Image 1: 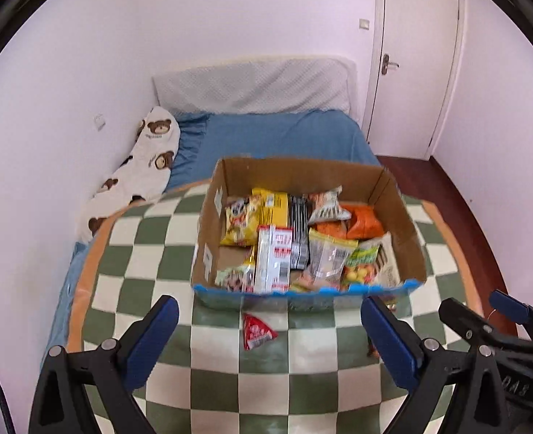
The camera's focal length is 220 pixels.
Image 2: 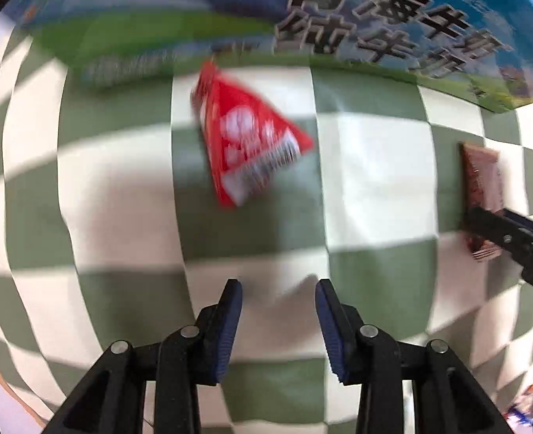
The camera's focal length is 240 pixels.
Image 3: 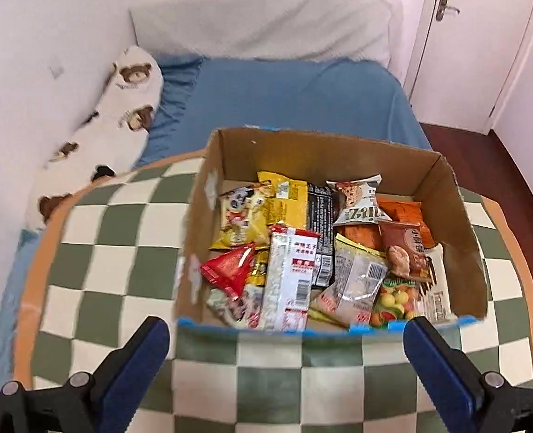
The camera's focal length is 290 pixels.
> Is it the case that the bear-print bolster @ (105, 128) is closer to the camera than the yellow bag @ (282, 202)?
No.
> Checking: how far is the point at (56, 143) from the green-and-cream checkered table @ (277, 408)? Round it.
Around 117 cm.
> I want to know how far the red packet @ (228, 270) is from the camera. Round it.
Around 32 cm.
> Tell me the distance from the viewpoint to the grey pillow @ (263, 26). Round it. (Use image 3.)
Around 131 cm.
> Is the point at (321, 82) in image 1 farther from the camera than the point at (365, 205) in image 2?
Yes.
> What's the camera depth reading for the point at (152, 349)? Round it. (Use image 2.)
Around 7 cm.
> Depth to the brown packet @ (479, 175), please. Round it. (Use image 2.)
Around 11 cm.
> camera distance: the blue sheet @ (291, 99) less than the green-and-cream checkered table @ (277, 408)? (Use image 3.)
No.
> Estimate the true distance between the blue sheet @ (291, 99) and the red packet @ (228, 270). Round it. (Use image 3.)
Around 104 cm.
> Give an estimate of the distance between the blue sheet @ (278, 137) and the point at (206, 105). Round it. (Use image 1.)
Around 66 cm.
